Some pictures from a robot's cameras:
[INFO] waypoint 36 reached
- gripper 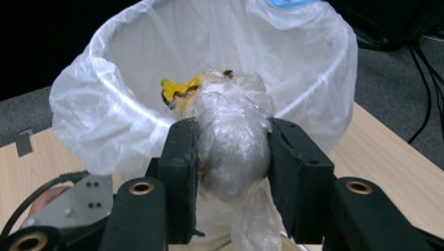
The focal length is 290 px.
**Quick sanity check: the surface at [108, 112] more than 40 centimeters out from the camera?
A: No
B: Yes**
A

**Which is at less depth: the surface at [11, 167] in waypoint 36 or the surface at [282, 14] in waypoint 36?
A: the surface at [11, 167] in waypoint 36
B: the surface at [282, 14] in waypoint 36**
B

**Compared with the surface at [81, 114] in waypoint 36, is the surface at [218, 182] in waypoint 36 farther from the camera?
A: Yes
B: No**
B

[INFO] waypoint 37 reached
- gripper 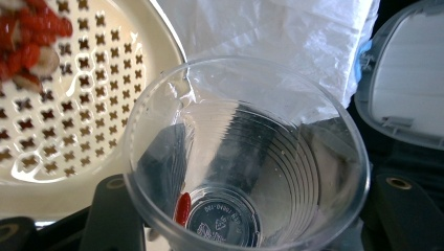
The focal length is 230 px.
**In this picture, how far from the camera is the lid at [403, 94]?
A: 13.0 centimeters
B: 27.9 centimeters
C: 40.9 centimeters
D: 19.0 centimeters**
B

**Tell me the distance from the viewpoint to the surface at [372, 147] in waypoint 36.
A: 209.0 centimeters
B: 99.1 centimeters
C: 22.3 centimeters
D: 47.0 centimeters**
D

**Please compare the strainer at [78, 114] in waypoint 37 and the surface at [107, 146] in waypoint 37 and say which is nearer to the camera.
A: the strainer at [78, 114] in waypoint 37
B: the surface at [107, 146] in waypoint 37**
A

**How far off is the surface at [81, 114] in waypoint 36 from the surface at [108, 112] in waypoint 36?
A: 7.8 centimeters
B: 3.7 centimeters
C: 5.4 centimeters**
B

